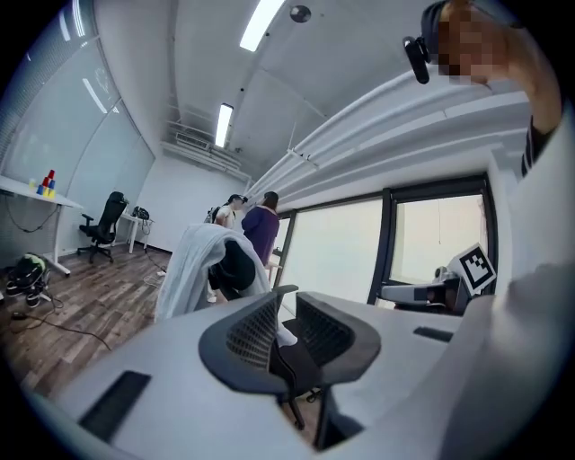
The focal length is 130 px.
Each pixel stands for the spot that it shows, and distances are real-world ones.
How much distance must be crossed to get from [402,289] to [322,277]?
1664 mm

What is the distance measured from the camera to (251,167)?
3.98 metres

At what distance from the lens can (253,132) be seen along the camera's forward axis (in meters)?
2.74

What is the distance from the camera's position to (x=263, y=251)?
4.659 ft

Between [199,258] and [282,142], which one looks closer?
[199,258]

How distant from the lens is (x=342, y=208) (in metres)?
1.74

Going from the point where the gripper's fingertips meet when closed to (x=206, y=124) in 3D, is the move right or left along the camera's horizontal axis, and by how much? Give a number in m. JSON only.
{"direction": "left", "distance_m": 2.003}

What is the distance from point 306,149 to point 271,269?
166.4cm

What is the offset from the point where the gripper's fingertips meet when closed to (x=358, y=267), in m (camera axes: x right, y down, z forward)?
(0.776, 0.378, 1.218)

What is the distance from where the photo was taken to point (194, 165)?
130.04 inches

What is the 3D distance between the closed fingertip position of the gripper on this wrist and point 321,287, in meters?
1.79

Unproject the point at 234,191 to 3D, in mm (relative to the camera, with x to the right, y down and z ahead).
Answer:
(-1574, -1099, 3982)

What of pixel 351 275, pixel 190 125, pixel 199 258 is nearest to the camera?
pixel 199 258

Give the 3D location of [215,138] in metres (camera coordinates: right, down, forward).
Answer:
(-1.909, -2.396, 3.047)

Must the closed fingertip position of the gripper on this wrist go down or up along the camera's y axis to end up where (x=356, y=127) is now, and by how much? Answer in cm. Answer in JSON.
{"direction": "up", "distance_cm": 88.2}

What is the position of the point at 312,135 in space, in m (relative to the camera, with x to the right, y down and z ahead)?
(0.241, -0.846, 1.096)

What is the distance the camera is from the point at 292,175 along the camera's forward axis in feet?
6.04

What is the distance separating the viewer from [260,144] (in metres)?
3.11

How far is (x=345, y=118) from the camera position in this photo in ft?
2.62

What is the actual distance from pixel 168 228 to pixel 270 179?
10.186ft

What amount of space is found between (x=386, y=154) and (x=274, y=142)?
8.742ft

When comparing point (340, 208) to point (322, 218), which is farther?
point (322, 218)

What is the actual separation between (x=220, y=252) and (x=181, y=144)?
13.807ft

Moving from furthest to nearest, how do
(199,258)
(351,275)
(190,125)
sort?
(190,125)
(351,275)
(199,258)

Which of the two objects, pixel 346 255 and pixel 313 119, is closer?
pixel 346 255

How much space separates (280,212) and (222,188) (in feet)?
6.71

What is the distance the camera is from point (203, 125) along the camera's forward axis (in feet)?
8.72
